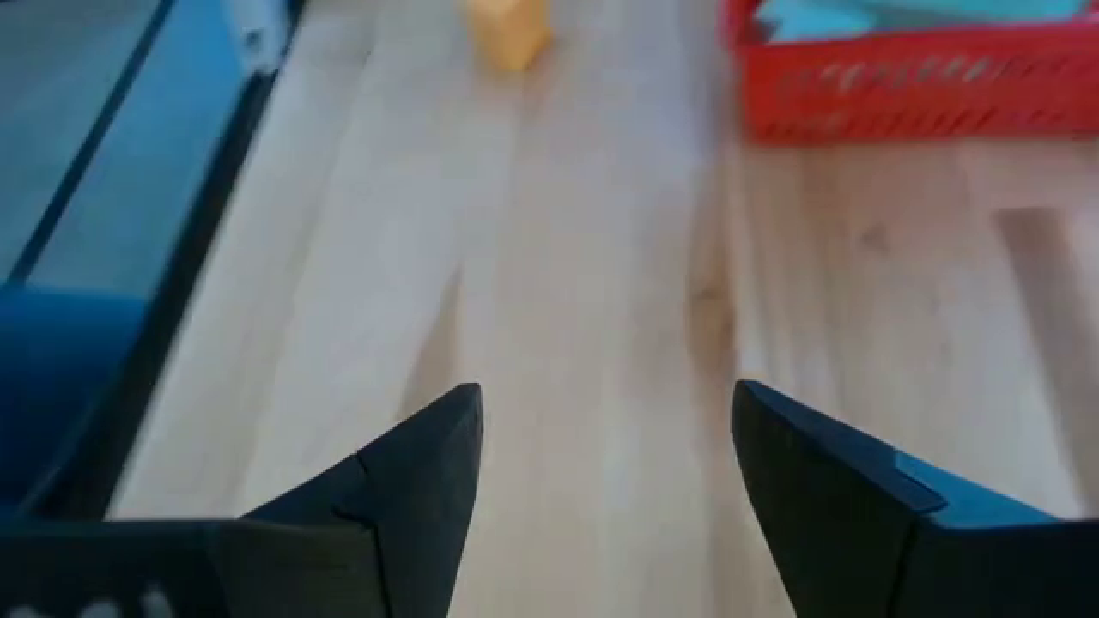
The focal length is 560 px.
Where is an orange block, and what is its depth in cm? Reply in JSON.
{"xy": [509, 28], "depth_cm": 24.8}
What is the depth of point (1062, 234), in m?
0.183
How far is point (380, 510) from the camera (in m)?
0.061
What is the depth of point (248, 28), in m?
0.300
